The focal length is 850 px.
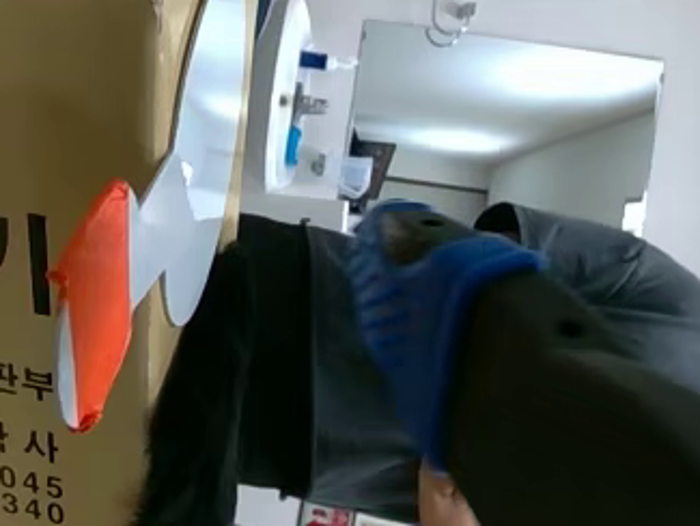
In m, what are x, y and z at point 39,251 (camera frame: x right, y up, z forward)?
(-0.050, 0.002, 0.132)

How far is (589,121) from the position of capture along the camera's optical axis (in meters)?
3.019

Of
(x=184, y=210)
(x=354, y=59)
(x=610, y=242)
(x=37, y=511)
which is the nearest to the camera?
(x=184, y=210)

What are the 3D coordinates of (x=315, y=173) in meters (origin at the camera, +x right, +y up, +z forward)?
(-0.115, 0.289, 2.722)

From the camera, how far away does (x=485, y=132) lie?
10.282ft

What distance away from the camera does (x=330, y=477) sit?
970 millimetres

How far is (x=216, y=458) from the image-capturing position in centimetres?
17.4

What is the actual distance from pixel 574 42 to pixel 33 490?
2807 mm

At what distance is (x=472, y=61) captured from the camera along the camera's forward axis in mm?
2843

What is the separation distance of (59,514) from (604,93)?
2927 mm

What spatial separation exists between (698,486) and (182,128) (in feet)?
0.296

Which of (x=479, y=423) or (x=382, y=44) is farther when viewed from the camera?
(x=382, y=44)

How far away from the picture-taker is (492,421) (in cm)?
10.1

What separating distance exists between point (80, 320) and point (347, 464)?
0.893 metres

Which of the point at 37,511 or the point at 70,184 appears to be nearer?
the point at 70,184

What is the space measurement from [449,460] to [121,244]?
0.166 feet

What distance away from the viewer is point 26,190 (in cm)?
12.6

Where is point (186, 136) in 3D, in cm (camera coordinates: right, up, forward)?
(-2.8, 2.1, 13.9)

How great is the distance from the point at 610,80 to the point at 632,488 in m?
2.941

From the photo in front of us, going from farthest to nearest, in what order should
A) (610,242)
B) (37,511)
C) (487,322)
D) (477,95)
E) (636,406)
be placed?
(477,95), (610,242), (37,511), (487,322), (636,406)

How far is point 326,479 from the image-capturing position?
97.0cm

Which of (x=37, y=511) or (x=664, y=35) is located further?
(x=664, y=35)

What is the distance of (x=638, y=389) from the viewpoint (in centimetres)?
8.3
